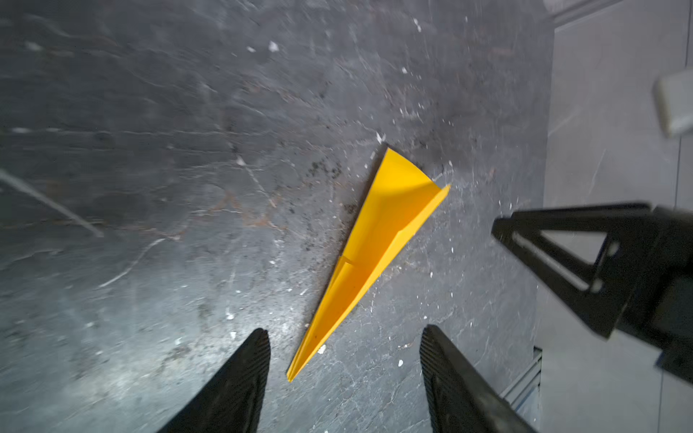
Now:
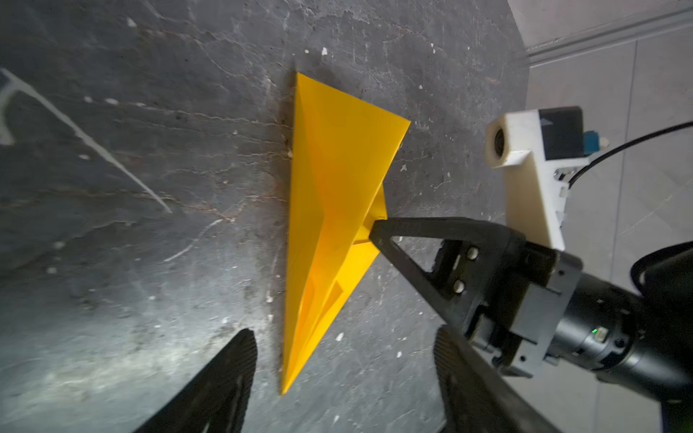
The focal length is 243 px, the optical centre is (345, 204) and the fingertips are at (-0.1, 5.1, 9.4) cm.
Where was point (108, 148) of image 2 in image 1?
[23, 178]
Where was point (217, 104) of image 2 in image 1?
[145, 119]
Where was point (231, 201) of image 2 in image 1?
[172, 218]
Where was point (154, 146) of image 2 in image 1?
[75, 170]
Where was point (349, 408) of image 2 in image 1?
[341, 422]
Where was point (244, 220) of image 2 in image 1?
[191, 237]
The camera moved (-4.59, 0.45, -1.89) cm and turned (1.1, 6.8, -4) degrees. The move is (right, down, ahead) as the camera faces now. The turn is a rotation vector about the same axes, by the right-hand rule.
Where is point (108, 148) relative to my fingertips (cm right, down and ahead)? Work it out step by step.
Same point in image 1: (23, 178)
Lens distortion: small
With the camera's turn undone = (23, 178) rotated by (-1.1, -6.8, 4) degrees = (-67, 150)
Parallax in x = -67 - 108 = -175 px
Pixels from centre = -67 - 345 = -412 px
Depth = (focal length × move right - pixels from centre × move ahead) / parallax = (243 × (-4.59) - (-412) × (-1.89)) / (-175) = (-1115.37 - 778.68) / (-175) = -1894.05 / (-175) = 10.8 cm
Right of the camera = (x - centre x) × depth / focal length = (108 - 345) × 10.8 / 243 = -10.5 cm
Down from the camera = (y - centre y) × depth / focal length = (148 - 204) × 10.8 / 243 = -2.5 cm
Offset = (right, down, depth) - fingertips = (-10.5, -2.5, 10.8) - (-0.1, 5.1, 9.4) = (-10.4, -7.6, 1.4) cm
Would the fingertips close on that exact spot? no
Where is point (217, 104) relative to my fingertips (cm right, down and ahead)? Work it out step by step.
Same point in image 1: (145, 119)
Lens distortion: small
With the camera's turn undone = (145, 119) rotated by (-1.1, -6.8, 4) degrees = (100, 99)
Parallax in x = 100 - 217 = -117 px
Pixels from centre = 100 - 345 = -245 px
Depth = (focal length × move right - pixels from centre × move ahead) / parallax = (243 × (-4.59) - (-245) × (-1.89)) / (-117) = (-1115.37 - 463.05) / (-117) = -1578.42 / (-117) = 13.5 cm
Right of the camera ≈ -7.2 cm
Down from the camera ≈ -5.2 cm
Offset = (right, down, depth) - fingertips = (-7.2, -5.2, 13.5) - (-0.1, 5.1, 9.4) = (-7.1, -10.3, 4.1) cm
Would the fingertips close on that exact spot? no
